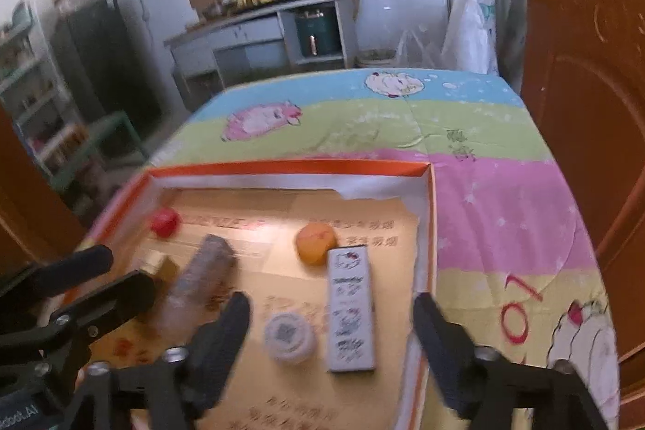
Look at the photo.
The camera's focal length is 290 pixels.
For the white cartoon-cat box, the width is 2.5 cm.
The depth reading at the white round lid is 14.4 cm.
